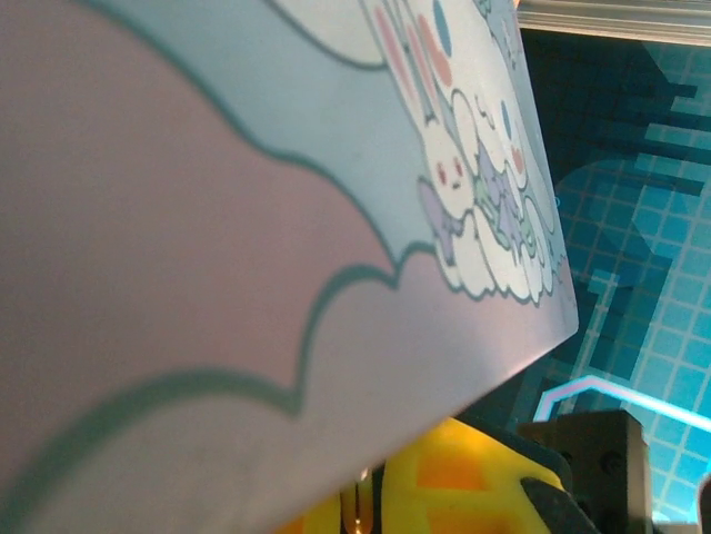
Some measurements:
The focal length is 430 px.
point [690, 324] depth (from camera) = 569mm
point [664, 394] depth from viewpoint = 573mm
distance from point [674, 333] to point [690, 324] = 22mm
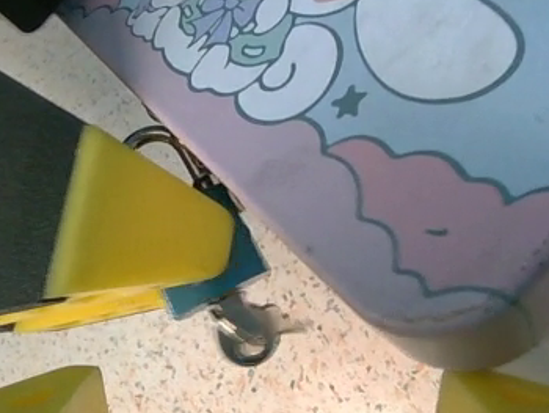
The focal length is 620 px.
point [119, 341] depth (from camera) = 299mm
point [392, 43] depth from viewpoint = 98mm
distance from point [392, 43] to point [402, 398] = 132mm
